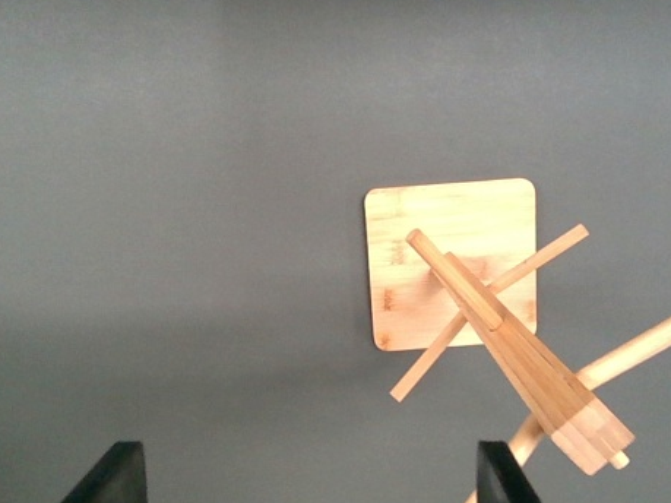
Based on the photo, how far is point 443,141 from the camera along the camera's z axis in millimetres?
538

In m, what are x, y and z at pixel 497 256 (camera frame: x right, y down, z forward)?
(0.156, 0.005, 0.545)

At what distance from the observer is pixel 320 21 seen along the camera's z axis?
0.521 metres

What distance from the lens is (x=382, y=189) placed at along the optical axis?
541mm

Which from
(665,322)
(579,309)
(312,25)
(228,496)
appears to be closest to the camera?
(665,322)

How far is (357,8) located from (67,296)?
39.6 cm

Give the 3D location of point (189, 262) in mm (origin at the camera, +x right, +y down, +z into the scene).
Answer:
(-144, 11, 559)

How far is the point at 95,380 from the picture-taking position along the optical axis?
1.904 feet

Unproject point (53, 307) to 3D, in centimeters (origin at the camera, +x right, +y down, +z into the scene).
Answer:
(-28.5, 5.7, 56.8)

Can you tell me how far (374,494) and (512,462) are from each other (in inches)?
20.16

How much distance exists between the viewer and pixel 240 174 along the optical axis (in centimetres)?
54.5

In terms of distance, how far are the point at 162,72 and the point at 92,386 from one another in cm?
32.5

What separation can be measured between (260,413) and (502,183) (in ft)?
1.095

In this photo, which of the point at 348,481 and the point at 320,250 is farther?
the point at 348,481

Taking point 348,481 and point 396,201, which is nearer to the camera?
point 396,201

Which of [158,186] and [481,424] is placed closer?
[158,186]

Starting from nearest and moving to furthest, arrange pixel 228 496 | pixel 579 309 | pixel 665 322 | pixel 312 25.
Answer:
pixel 665 322
pixel 312 25
pixel 579 309
pixel 228 496

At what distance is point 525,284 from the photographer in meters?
0.550

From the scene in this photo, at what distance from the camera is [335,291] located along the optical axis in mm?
563

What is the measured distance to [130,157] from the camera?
54.3 cm

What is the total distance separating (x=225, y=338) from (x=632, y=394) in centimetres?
42.3

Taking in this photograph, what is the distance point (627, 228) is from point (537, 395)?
0.373 meters

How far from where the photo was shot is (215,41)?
52.5cm
